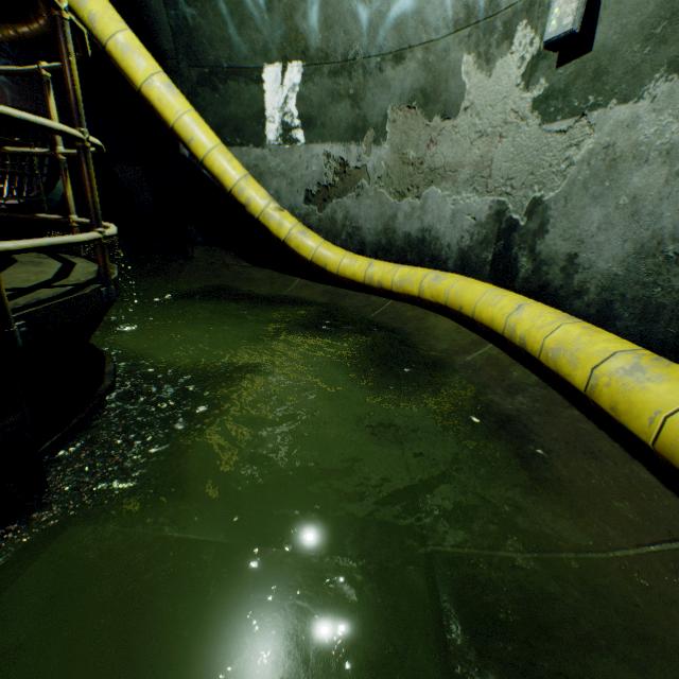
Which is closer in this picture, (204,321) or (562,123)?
(562,123)

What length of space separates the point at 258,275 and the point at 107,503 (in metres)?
4.24

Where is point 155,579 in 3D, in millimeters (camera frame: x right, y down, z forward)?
(-755, 986, 1393)

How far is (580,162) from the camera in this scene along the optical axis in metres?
2.60

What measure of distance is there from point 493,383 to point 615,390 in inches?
38.2

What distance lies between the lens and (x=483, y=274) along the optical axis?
3.67m

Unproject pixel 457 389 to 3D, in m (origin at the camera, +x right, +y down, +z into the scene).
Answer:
(0.95, 0.41, 2.73)

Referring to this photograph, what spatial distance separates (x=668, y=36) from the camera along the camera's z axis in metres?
2.00

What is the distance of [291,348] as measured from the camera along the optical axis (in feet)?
12.3

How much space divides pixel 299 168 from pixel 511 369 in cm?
420

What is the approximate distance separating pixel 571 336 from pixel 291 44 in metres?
4.98

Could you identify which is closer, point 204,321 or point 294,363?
point 294,363

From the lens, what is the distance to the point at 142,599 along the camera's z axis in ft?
4.33

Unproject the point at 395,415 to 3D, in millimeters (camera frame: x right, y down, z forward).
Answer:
(398, 542, 2428)

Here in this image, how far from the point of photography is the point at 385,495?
189 centimetres

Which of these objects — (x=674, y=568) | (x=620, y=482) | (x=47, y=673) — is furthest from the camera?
(x=620, y=482)

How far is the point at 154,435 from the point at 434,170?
13.1ft

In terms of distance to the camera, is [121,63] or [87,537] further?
[121,63]

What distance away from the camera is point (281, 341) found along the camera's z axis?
155 inches

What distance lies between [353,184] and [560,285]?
315 centimetres

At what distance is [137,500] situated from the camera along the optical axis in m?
1.75

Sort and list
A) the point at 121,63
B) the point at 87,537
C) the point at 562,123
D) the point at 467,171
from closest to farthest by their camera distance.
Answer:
the point at 87,537, the point at 562,123, the point at 467,171, the point at 121,63

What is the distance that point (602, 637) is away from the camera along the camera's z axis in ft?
3.79
